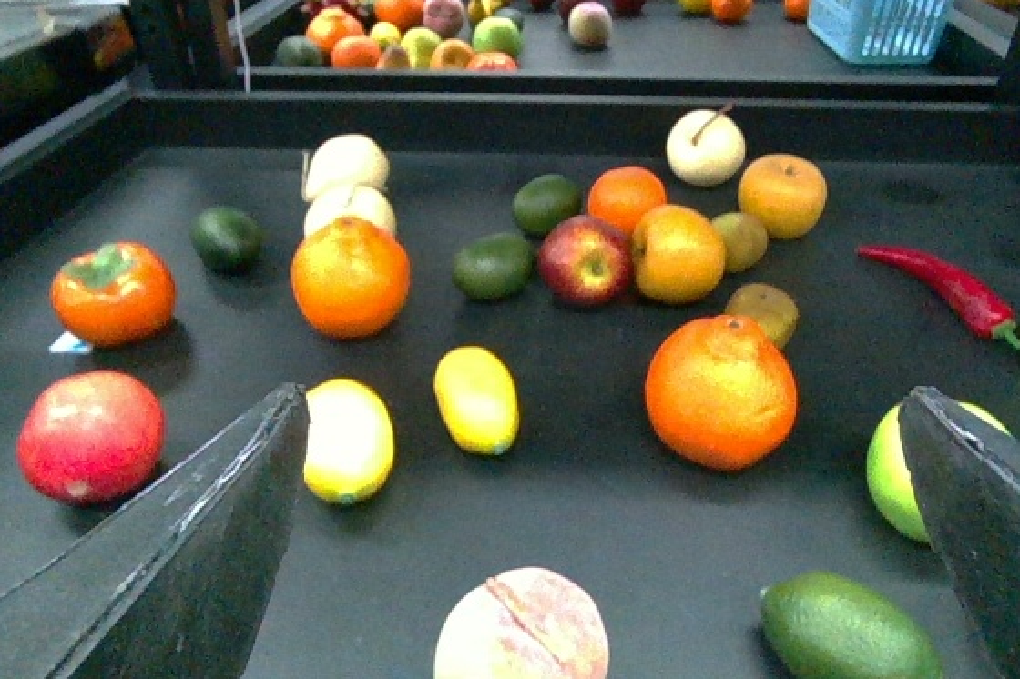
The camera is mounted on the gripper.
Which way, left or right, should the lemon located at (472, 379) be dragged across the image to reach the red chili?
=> right
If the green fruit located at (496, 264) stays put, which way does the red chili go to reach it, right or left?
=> left
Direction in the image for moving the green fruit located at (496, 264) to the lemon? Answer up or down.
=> down
